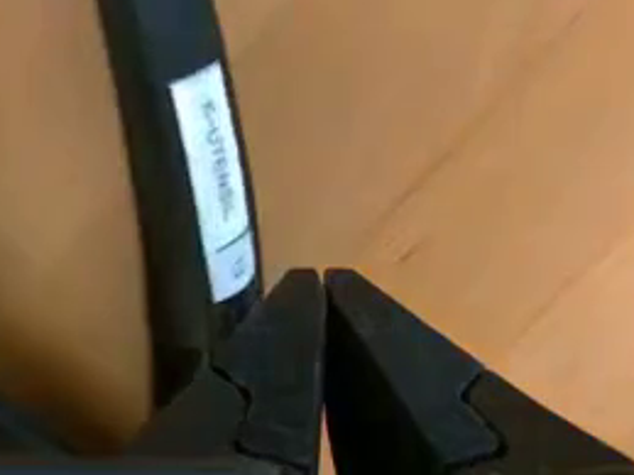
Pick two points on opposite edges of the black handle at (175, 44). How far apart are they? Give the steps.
Real size ≈ 1.7 cm
Opposite edges: (111, 57), (222, 36)
Size in pixels = sqrt((222 - 111)^2 + (57 - 36)^2) = 113 px
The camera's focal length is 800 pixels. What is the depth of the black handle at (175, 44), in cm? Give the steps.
Depth = focal length * real size / size in pixels = 800 * 1.7 / 113 = 12.0 cm
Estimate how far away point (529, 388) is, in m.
0.188
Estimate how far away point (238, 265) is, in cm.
13.0
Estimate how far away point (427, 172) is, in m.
0.165
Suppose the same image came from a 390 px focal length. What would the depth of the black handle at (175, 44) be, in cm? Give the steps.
Depth = focal length * real size / size in pixels = 390 * 1.7 / 113 = 5.9 cm
